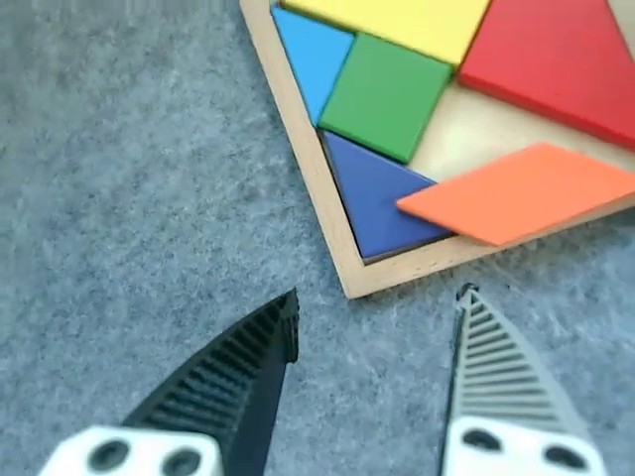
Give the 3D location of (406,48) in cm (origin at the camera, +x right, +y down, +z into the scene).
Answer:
(3.0, -6.6, 15.5)

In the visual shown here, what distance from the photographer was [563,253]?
0.151 metres

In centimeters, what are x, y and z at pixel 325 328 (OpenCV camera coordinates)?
(0.3, 3.3, 16.7)

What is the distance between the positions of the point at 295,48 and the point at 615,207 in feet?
0.394

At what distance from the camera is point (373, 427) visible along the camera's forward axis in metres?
0.162

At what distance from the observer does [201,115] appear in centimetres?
17.8

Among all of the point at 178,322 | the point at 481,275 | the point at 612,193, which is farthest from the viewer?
the point at 178,322

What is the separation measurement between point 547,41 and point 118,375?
19.9cm

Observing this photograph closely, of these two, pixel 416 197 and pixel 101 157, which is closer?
pixel 416 197

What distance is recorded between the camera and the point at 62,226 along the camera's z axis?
19.0cm

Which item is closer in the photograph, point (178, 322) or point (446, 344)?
point (446, 344)

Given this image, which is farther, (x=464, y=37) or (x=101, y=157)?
(x=101, y=157)

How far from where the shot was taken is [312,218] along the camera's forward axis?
16.9cm

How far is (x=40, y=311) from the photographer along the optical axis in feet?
0.627

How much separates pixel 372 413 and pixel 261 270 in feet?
0.218

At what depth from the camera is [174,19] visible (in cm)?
18.2

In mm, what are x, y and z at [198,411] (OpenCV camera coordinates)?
(-22, 32, 84)

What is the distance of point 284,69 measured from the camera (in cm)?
16.4

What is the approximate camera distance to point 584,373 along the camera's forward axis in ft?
0.477

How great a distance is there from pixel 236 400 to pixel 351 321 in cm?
8.2

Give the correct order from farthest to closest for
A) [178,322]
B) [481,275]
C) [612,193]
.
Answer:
[178,322]
[481,275]
[612,193]

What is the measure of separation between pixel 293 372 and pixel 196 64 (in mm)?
126

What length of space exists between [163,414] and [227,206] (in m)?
0.103
